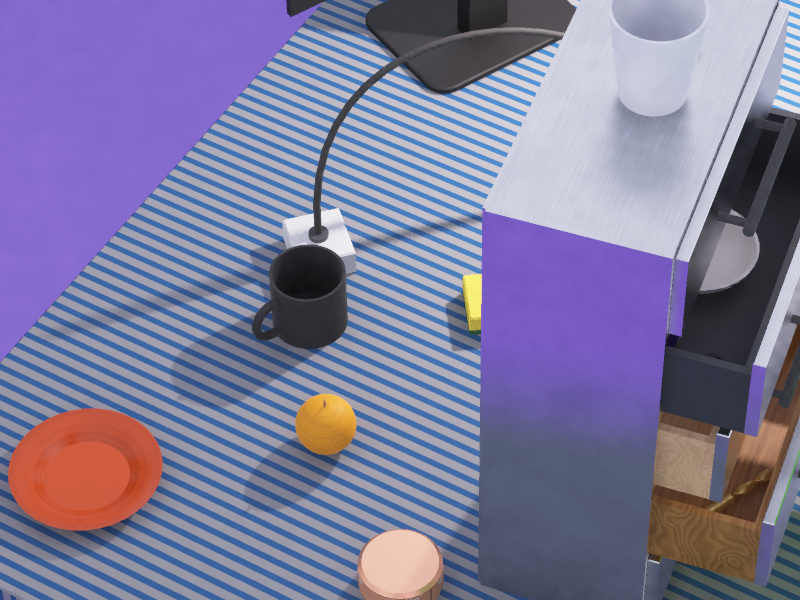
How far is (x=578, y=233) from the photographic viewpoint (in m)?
2.31

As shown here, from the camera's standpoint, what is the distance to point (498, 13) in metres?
3.25

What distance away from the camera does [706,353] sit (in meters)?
2.50

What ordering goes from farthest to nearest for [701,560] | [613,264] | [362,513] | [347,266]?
[347,266] > [362,513] > [701,560] > [613,264]

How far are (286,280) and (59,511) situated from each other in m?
0.37

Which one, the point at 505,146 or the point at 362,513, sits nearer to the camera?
the point at 362,513

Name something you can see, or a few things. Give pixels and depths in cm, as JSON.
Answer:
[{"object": "plate", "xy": [85, 469], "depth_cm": 283.6}, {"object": "can", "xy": [400, 567], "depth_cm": 270.9}]

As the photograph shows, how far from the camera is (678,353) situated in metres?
2.40

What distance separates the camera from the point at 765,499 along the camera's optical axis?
8.395 feet

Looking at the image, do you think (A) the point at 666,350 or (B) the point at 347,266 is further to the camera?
(B) the point at 347,266

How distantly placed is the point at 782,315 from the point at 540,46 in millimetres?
913

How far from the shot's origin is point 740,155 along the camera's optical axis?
243.8 cm

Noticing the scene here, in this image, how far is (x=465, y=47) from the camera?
3237 millimetres

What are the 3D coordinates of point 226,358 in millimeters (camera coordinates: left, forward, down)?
(186, 2938, 63)

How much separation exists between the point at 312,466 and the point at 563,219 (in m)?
0.61

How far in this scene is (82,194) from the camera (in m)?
4.09

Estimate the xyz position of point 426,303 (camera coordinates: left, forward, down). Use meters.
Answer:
(-0.029, 2.985, 0.004)

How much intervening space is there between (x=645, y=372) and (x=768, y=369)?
0.353 feet
